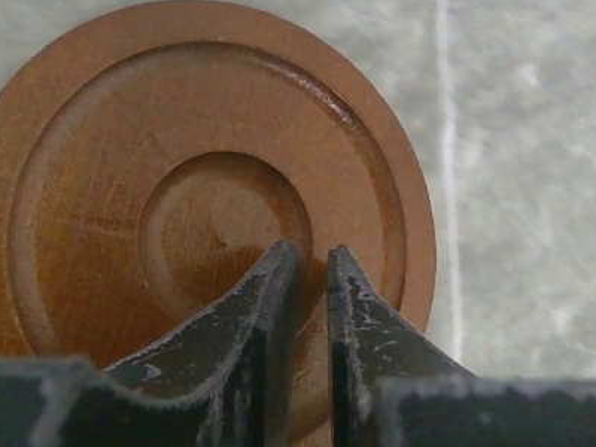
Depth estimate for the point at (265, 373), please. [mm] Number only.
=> 94
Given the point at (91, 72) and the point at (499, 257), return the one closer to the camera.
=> point at (91, 72)
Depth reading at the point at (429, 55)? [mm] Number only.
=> 183
